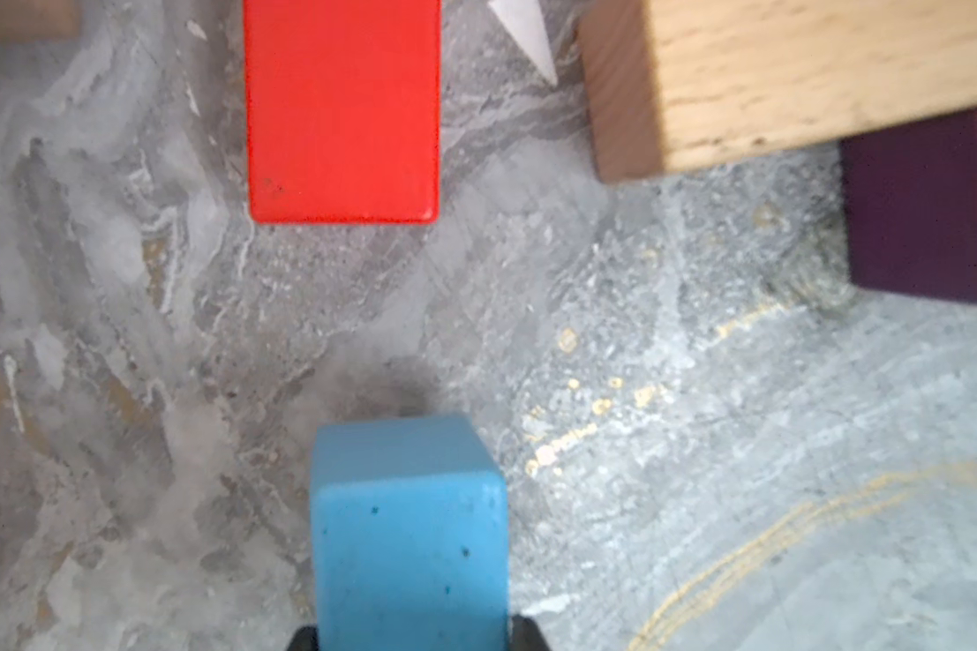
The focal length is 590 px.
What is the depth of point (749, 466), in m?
0.122
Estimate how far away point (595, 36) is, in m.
0.101
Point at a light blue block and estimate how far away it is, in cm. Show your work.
Location: (409, 487)
Edge pixels: (318, 624), (507, 621)
Apparent size = sqrt((507 - 318)^2 + (624 - 621)^2) = 189 px
Actual size: about 2.7 cm
Distance = focal length * actual size / apparent size = 590 * 2.7 / 189 = 8.4 cm
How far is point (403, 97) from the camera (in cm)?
8.5
